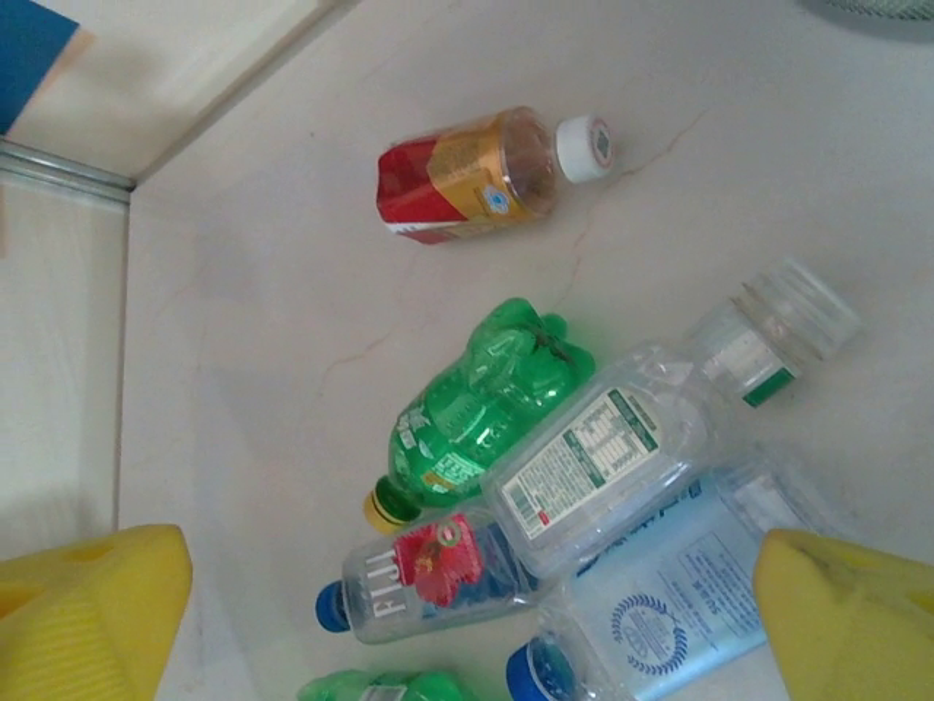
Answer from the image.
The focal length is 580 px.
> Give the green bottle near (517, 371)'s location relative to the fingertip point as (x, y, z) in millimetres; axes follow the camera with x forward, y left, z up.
(170, -23, 24)
